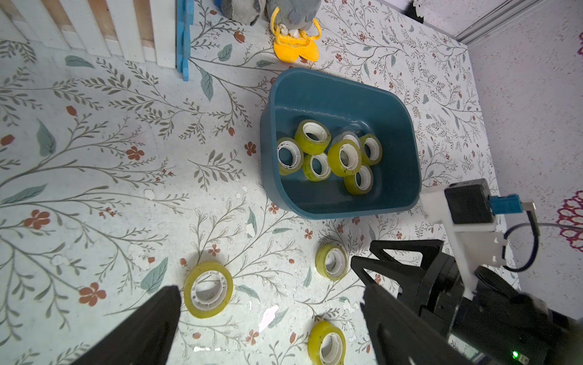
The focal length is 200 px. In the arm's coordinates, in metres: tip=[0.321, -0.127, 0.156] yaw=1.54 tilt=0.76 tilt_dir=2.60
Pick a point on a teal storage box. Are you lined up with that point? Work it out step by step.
Teal storage box: pixel (340, 95)
Spot straight below the gripper: (219, 250)
Error right in the image ≈ 0.156 m
Error up in the image ≈ 0.201 m
Image right, in the arm's axes = (cos(yaw), sin(yaw)) = (cos(1.54), sin(1.54)) = (0.031, 1.000)
Image up, in the arm's axes = (-sin(yaw), cos(yaw)) = (-1.000, 0.031)
Move = error right × image right + error up × image up = 0.156 × (0.031, 1.000) + 0.201 × (-1.000, 0.031) = (-0.196, 0.162) m
Goal = tip + move = (0.321, -0.127) + (-0.196, 0.162) = (0.125, 0.035) m
Distance to move = √((-0.196)² + 0.162²) = 0.254 m
Lined up (within 0.02 m)? 0.254 ≥ 0.02, so no
